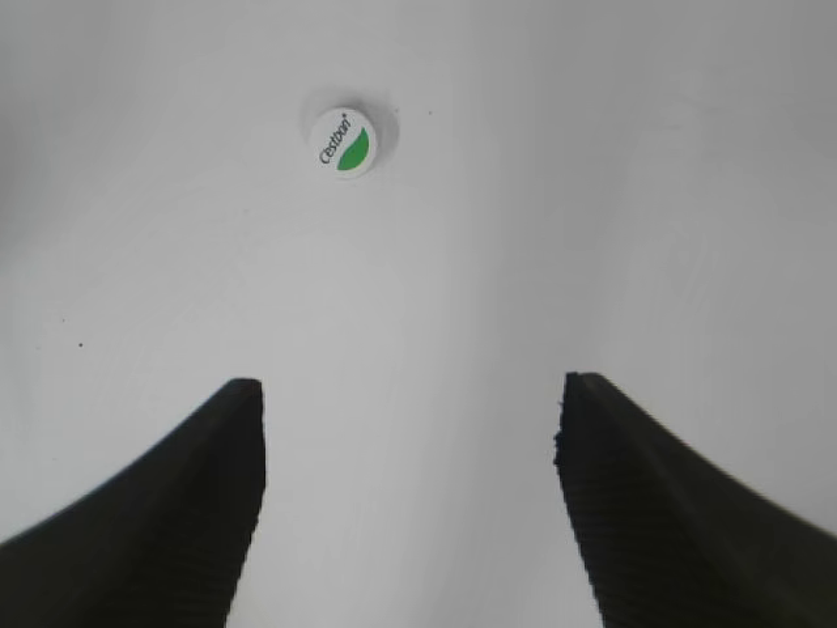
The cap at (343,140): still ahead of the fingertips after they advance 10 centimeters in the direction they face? Yes
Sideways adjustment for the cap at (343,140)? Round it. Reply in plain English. Should be 3 centimeters to the left.
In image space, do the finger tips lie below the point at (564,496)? No.
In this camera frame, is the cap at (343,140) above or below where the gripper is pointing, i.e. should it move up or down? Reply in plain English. It's up.
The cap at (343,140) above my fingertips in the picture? Yes.
